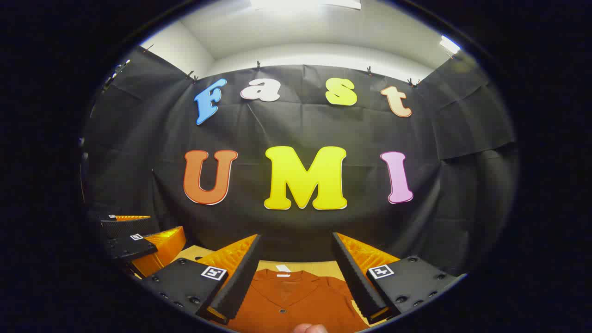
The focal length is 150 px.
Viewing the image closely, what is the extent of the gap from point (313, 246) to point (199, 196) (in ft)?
2.019

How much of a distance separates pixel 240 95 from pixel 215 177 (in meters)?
0.539

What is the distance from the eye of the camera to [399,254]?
1.949ft

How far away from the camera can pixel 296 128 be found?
2.309 feet

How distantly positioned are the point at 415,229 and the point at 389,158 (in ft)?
1.720

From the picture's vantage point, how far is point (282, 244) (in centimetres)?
60.6

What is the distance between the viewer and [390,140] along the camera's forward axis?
0.705 m

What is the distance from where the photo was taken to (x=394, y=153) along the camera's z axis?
68.3 cm

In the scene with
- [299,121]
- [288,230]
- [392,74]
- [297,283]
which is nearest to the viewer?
[297,283]

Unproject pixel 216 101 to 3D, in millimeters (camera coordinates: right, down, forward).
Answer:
(-477, -469, 703)

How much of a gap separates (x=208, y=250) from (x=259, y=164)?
64.0 centimetres

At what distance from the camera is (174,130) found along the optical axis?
0.657 metres

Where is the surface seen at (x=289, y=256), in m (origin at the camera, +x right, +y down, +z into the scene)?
(-0.034, 0.475, 0.609)

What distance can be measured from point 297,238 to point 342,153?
19.32 inches

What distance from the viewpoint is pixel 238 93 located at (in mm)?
724

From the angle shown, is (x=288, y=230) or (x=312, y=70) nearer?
(x=288, y=230)

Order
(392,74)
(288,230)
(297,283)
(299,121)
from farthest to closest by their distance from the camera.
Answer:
(392,74)
(299,121)
(288,230)
(297,283)

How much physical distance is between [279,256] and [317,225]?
10.51 inches

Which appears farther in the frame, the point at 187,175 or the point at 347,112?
the point at 347,112

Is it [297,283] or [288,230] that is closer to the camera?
[297,283]

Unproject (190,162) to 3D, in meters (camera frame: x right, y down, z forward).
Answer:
(-0.559, -0.047, 0.640)

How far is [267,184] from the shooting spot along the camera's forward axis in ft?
2.113

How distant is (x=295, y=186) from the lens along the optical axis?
0.637 m
